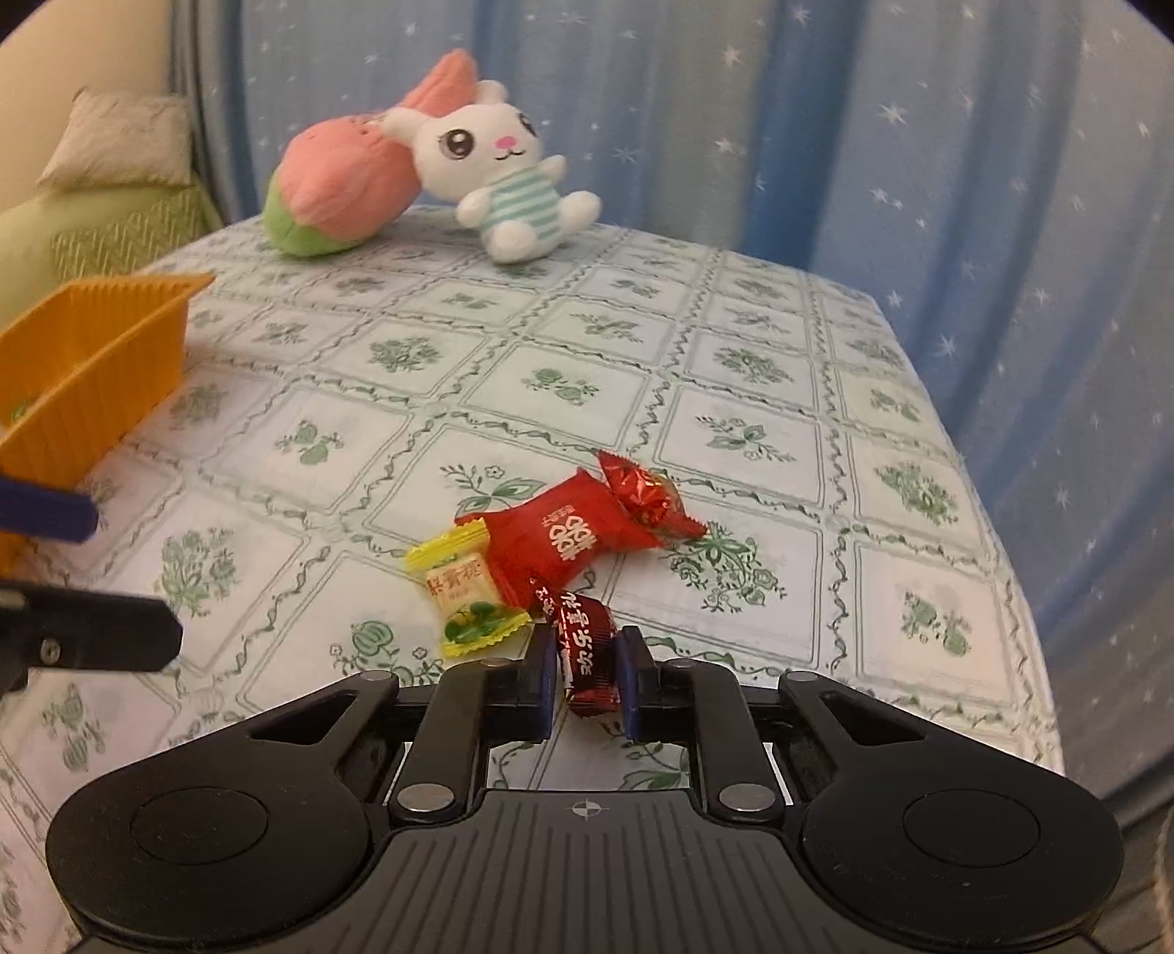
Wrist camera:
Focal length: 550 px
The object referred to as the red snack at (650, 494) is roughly 4.4 centimetres long.
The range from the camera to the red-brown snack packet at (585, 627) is 13.8 centimetres.
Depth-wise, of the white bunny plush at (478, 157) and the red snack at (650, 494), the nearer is the red snack.
